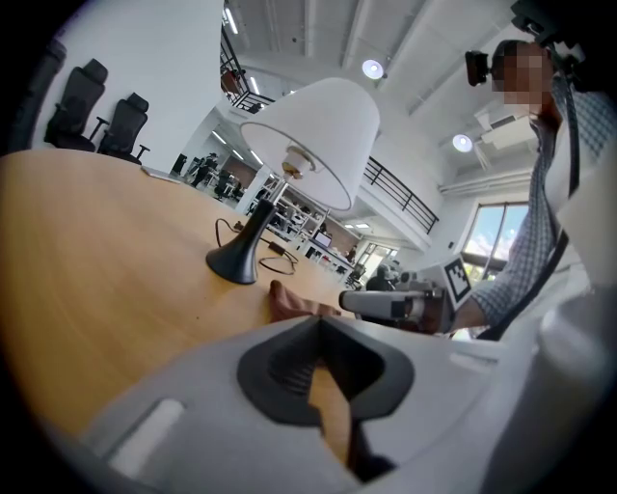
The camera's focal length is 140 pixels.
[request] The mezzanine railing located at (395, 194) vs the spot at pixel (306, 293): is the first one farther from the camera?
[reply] Yes
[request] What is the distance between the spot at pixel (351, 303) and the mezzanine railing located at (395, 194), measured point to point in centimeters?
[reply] 426.0 centimeters
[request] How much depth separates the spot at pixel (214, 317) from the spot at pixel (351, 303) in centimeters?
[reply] 4.9 centimeters
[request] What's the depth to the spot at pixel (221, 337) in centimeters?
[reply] 10.8 centimeters
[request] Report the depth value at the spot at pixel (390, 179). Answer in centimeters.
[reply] 349.4 centimeters
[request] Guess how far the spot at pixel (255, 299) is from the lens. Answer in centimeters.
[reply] 19.4 centimeters
